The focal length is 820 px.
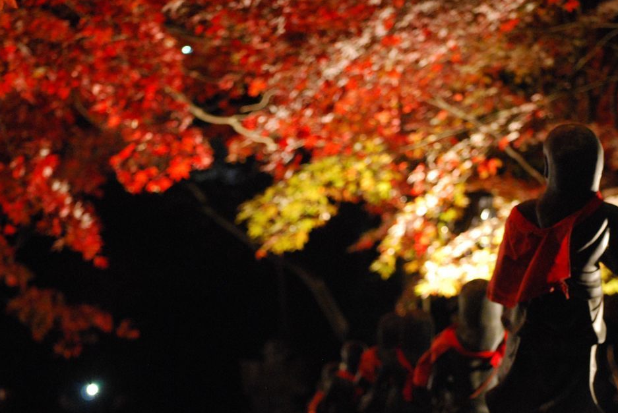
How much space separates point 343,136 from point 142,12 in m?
3.39

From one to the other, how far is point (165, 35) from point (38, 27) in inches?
72.8

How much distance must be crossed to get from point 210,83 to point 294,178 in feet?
7.36

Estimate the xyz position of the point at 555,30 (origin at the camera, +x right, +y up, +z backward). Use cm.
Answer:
(298, 213, -984)

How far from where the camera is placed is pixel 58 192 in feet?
37.2

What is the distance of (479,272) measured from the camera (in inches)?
403

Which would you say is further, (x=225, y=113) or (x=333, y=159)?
(x=225, y=113)

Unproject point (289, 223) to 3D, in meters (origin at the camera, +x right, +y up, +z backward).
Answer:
(-0.35, -0.31, -14.73)

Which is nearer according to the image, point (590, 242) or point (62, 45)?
point (590, 242)

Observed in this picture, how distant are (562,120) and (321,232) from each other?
10.3 meters

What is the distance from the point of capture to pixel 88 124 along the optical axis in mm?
16016

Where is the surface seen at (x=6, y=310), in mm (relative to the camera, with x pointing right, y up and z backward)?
(-5217, -1801, -14339)

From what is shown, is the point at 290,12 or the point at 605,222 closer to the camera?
the point at 605,222

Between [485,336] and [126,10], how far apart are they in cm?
587

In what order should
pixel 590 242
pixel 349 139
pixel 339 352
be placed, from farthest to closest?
pixel 339 352 > pixel 349 139 > pixel 590 242

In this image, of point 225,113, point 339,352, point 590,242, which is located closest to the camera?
point 590,242

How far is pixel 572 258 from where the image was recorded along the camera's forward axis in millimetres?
4515

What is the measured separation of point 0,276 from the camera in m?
13.8

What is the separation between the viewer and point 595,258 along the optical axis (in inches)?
179

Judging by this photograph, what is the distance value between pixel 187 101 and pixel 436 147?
11.7 feet

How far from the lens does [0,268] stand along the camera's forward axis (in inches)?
522

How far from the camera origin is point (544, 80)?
13204 mm

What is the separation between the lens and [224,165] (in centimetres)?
2118
